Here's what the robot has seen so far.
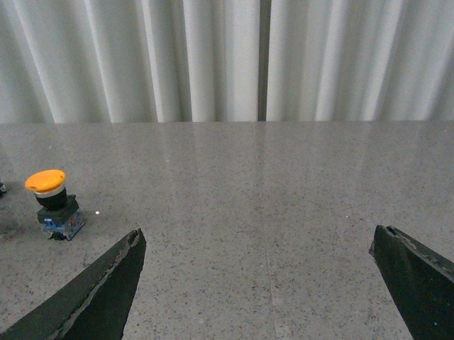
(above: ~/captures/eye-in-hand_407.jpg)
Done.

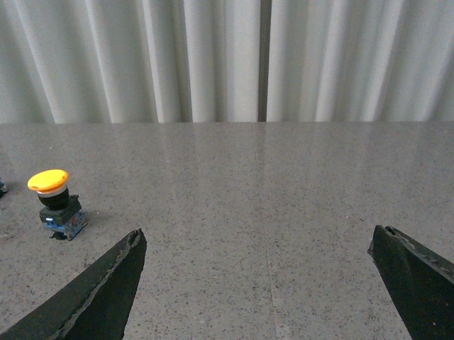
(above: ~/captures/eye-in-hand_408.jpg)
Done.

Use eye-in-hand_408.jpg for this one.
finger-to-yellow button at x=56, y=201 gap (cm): 28
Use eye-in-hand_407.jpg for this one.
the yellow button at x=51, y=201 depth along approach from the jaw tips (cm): 17
